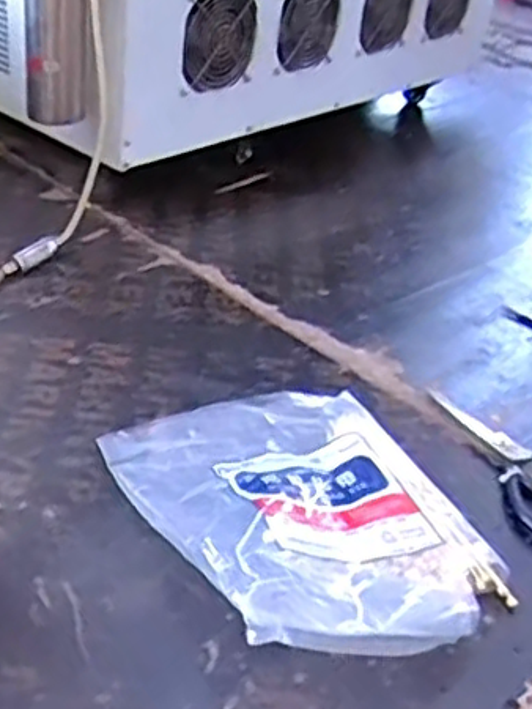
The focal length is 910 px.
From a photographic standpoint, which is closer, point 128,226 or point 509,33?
point 128,226

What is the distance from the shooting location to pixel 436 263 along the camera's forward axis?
3.314 feet

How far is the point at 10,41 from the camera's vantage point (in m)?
1.025

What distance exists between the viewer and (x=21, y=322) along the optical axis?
0.778m

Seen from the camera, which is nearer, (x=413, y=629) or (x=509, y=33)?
(x=413, y=629)

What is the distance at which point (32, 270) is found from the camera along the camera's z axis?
0.849 meters

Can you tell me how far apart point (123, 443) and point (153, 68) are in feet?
1.527

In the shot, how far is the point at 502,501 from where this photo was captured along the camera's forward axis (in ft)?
2.169

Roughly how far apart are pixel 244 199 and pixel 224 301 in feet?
0.934

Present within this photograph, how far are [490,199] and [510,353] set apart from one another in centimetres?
37.3

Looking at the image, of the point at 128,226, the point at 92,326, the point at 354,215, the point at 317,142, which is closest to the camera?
the point at 92,326

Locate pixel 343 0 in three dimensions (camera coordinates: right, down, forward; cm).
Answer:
(9.8, -44.4, 113.2)

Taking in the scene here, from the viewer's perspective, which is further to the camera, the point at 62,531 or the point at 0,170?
the point at 0,170

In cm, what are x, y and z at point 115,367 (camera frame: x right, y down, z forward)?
(-12.2, 1.1, 74.0)

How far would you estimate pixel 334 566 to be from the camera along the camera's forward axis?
545mm

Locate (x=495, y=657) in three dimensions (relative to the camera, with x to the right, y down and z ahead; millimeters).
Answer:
(129, 171, 542)

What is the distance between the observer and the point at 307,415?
702mm

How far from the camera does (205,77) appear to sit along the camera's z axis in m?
1.000

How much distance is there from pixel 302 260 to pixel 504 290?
214mm

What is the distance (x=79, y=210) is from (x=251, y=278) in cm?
19.5

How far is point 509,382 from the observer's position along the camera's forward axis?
79.7cm

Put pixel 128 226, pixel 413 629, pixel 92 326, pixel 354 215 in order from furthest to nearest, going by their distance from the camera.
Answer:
pixel 354 215 → pixel 128 226 → pixel 92 326 → pixel 413 629
